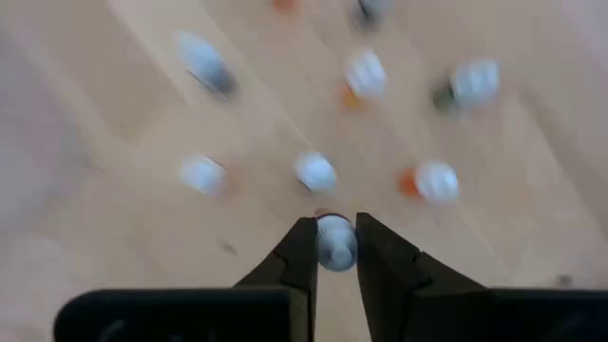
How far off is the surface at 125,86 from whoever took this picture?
Its depth is about 7.7 in.
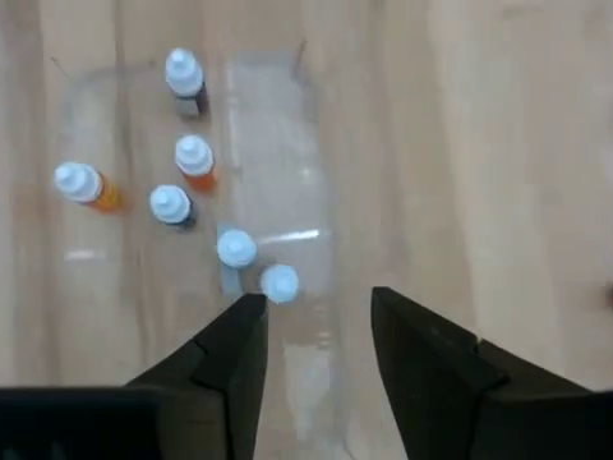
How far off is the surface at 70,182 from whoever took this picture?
Its depth is about 7.0 in.
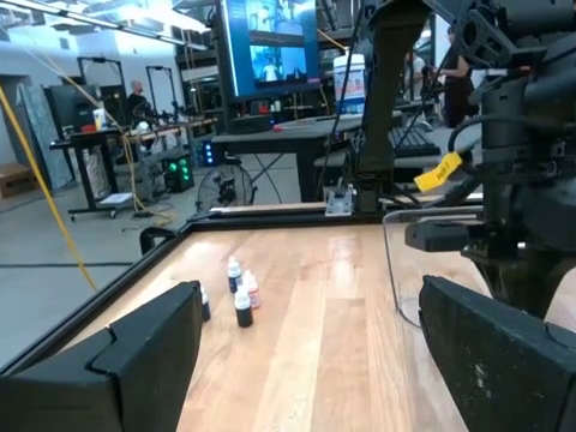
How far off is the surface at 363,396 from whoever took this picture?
Its depth is about 13.0 in.
